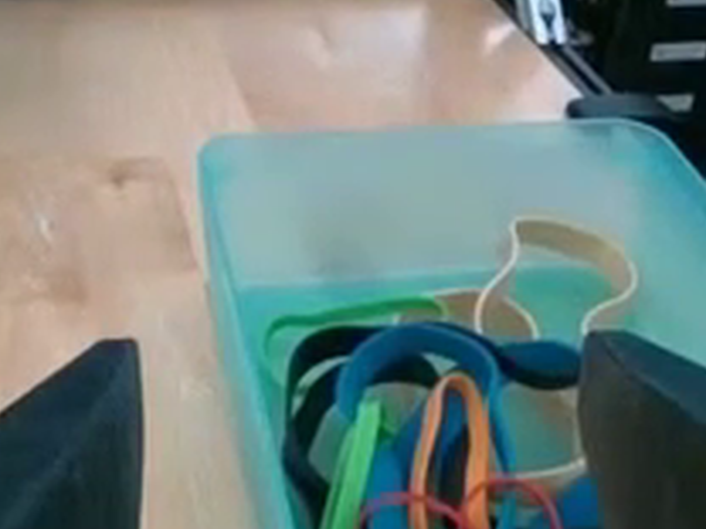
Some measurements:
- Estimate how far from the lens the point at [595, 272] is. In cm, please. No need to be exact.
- around 45cm
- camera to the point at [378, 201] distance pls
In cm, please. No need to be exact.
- around 42cm
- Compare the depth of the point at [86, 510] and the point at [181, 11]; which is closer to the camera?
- the point at [86, 510]
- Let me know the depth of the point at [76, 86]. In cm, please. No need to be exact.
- around 55cm
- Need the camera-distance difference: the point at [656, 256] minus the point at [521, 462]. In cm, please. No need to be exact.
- around 9cm
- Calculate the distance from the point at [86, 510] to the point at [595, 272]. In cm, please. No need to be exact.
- around 39cm
